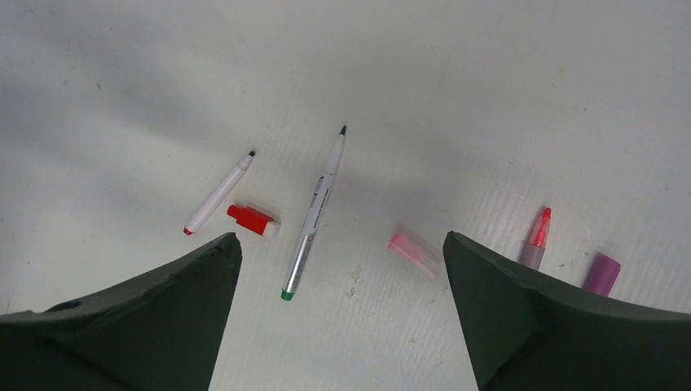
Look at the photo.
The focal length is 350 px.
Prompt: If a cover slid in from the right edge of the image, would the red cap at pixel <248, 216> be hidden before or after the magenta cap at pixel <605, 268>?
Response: after

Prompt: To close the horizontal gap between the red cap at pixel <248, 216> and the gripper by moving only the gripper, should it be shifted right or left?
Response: left

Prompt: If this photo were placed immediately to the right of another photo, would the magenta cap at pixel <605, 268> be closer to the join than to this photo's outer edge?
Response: no

